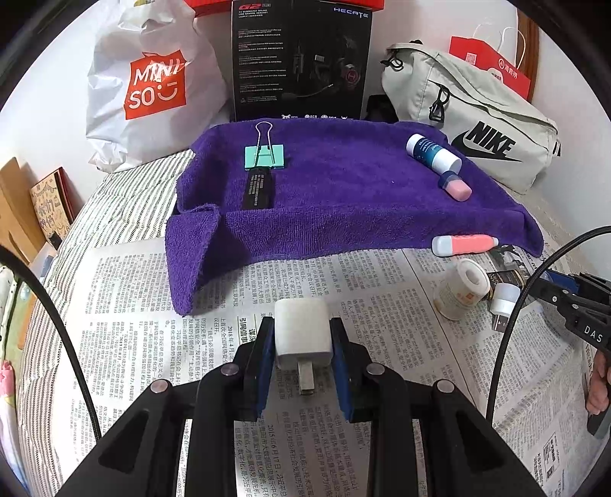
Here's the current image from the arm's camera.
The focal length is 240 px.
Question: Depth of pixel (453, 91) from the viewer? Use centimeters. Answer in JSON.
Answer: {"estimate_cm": 23}

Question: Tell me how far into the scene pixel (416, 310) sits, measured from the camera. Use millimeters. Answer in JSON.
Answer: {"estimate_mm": 135}

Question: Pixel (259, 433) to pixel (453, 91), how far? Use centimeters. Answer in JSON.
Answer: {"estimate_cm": 46}

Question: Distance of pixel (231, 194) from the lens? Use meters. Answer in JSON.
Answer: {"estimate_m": 0.20}

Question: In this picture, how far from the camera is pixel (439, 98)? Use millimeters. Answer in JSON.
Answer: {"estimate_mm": 240}

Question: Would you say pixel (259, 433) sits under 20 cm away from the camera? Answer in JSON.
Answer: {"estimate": true}

